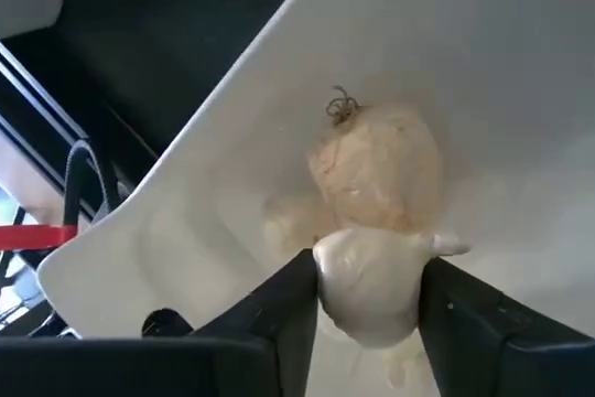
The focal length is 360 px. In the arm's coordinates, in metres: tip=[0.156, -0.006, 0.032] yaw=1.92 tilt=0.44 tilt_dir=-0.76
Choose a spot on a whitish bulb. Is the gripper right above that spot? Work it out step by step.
Whitish bulb: pixel (365, 289)
Where the gripper would land: (365, 264)
Error right in the picture ≈ 0.005 m
Error up in the picture ≈ 0.009 m (measured parallel to the ground, though from here the point appears below the landing spot)
Picture right, in the arm's axes = (cos(yaw), sin(yaw)) = (cos(1.92), sin(1.92)) = (-0.342, 0.940)
Picture up, in the arm's axes = (-sin(yaw), cos(yaw)) = (-0.940, -0.342)
Move = error right × picture right + error up × picture up = 0.005 × (-0.342, 0.940) + 0.009 × (-0.940, -0.342) = (-0.010, 0.002) m
New position = tip + move = (0.156, -0.006) + (-0.010, 0.002) = (0.146, -0.004) m
Length of the move = √((-0.010)² + 0.002²) = 0.010 m
Lined up (within 0.02 m)? 0.010 < 0.02, so yes
